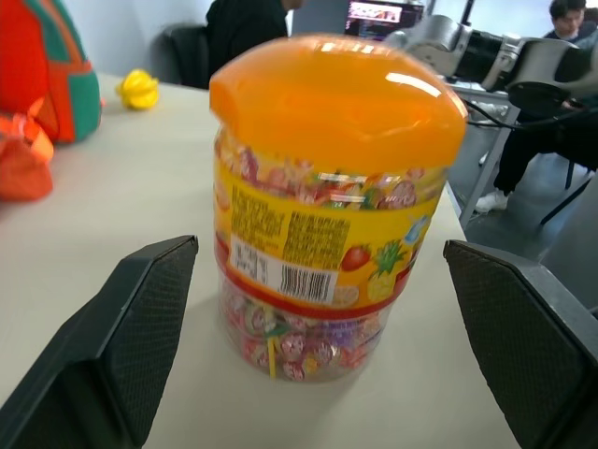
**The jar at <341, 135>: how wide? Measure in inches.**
3.8

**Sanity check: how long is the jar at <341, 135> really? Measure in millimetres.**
162

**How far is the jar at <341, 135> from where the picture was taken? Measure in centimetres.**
11.7

